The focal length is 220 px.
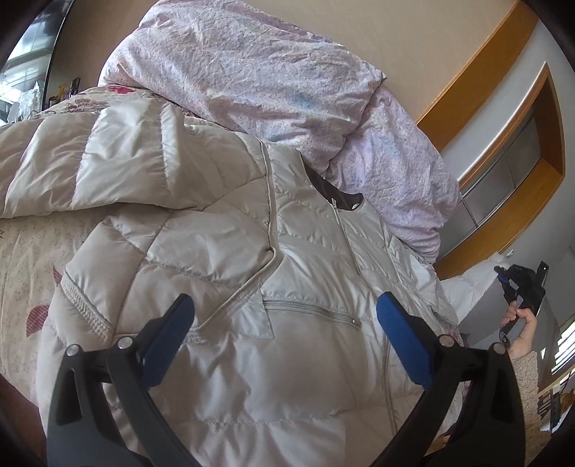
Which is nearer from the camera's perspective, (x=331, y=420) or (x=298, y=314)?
(x=331, y=420)

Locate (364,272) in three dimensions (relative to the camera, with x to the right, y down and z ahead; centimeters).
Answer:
(11.7, 5.6, 31.3)

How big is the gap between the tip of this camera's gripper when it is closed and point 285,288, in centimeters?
5.4

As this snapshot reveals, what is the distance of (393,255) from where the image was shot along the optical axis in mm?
446

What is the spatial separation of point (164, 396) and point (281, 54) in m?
0.562

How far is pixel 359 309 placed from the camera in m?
0.228

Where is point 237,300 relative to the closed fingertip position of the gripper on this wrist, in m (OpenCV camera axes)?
(-0.037, 0.015, 0.030)

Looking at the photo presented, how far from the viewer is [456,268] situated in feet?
4.471

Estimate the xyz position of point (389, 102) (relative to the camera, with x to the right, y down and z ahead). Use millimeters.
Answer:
(283, -363, 481)

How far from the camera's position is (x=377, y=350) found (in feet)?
0.653

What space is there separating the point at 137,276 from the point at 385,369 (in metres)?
0.253

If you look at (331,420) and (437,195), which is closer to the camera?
(331,420)

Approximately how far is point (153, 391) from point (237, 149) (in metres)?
0.324

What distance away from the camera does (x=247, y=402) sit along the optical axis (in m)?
0.110

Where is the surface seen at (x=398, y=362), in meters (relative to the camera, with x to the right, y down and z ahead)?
(0.135, 0.153, 0.207)

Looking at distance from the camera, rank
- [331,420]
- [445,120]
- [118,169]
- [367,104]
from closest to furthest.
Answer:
[331,420] → [118,169] → [367,104] → [445,120]

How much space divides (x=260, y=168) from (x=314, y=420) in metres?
0.332

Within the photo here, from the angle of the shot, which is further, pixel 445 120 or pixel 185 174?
pixel 445 120

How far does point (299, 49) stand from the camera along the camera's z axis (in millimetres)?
361

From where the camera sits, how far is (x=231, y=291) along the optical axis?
162mm

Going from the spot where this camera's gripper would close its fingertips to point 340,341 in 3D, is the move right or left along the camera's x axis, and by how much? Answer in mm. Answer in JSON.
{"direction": "right", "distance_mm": 48}

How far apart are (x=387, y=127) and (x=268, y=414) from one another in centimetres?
60.6

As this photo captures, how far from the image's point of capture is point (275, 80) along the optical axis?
386 millimetres

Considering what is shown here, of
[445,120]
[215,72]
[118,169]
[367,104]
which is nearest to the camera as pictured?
[118,169]

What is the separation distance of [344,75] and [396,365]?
1.882ft

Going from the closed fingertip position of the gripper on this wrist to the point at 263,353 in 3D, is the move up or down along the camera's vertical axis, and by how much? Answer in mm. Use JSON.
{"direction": "down", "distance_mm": 48}

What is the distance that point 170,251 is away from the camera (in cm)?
15.3
